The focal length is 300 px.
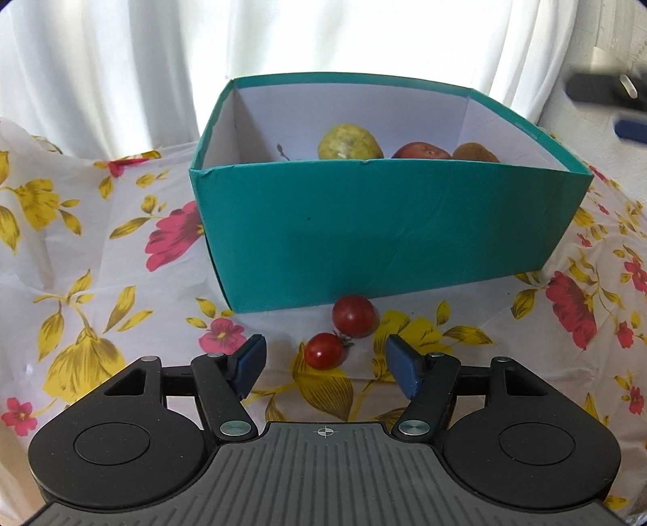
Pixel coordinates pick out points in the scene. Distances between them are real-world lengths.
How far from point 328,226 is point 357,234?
0.70 inches

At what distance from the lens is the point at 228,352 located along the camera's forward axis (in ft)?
0.571

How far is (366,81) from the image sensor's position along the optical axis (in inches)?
11.13

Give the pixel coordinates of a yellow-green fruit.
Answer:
(349, 141)

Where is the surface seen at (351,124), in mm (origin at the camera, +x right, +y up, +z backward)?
(28, 147, -288)

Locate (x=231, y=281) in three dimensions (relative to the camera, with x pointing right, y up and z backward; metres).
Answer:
(-0.056, -0.009, -0.175)

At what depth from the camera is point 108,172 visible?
0.294 meters

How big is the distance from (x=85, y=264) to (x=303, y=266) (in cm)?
21.5

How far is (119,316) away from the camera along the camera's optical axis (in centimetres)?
18.7

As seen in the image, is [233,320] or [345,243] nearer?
[345,243]

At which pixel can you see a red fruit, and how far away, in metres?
(419, 151), 0.261 metres

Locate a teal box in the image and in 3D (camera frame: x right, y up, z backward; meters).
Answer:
(363,226), at (0.021, 0.021, -0.159)

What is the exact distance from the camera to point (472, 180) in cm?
14.6

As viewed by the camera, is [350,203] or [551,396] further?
[350,203]

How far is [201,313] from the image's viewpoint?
0.631 ft

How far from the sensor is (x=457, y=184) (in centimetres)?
14.7

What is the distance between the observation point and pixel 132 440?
4.9 cm

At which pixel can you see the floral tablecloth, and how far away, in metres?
(101, 262), 0.227 metres

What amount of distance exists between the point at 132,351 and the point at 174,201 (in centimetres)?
17.6

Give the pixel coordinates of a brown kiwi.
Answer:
(474,152)

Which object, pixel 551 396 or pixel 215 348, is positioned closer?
pixel 551 396

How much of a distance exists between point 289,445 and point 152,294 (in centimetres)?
19.2
